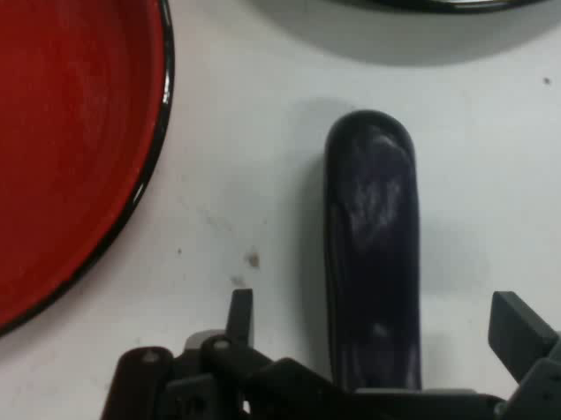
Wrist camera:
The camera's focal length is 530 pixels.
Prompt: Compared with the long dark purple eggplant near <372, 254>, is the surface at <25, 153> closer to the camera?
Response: No

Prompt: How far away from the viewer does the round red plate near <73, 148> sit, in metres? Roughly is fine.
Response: Approximately 0.25 metres

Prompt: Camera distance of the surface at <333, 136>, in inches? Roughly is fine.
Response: Approximately 8 inches

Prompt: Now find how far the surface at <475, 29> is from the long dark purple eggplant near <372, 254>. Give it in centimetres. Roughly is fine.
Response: Approximately 13 centimetres

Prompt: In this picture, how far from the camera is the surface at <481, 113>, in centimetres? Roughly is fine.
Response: Approximately 25 centimetres

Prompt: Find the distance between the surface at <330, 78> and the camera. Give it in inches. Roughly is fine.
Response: Approximately 10 inches

